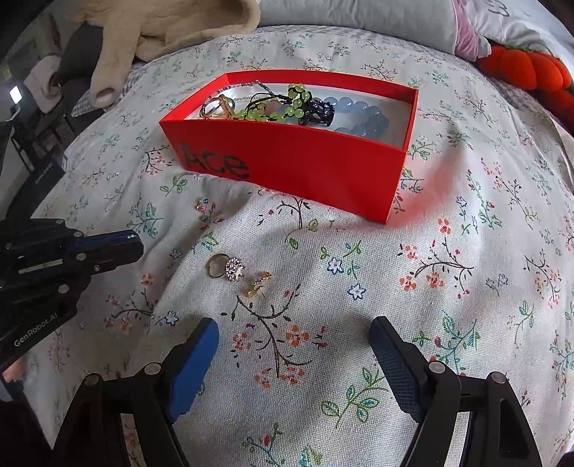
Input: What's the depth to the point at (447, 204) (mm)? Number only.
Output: 133
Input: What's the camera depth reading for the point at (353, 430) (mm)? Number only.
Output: 78
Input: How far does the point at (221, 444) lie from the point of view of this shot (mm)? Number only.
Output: 75
